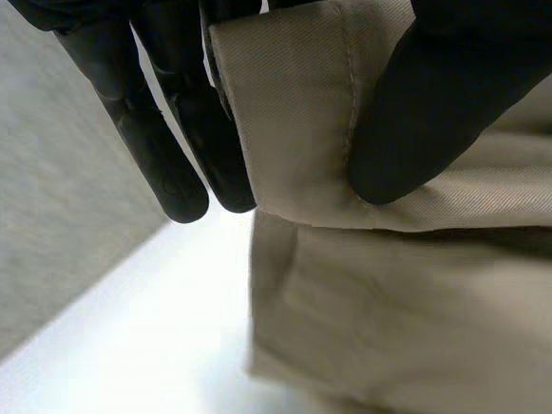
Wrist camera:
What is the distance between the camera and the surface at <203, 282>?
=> around 377 mm
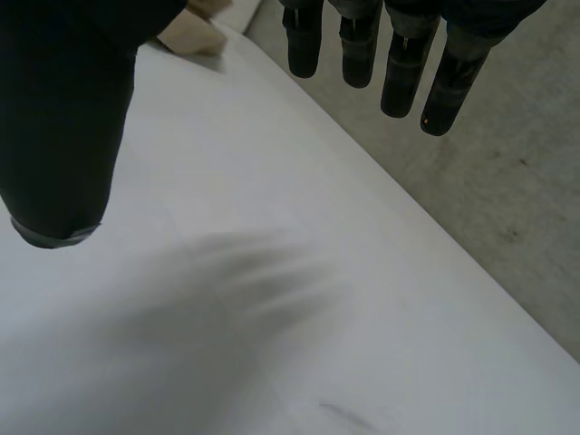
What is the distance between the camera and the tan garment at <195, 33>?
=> around 558 mm
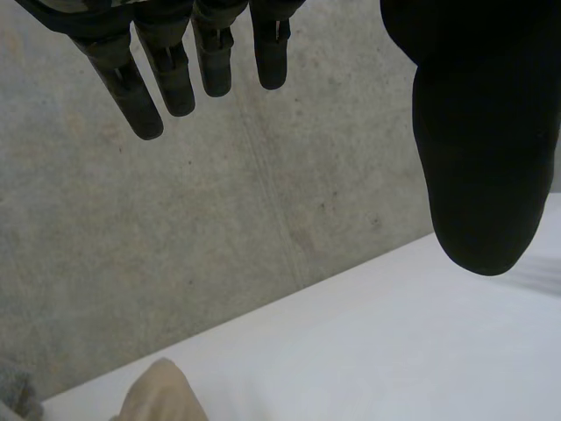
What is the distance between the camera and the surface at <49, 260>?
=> around 589 mm
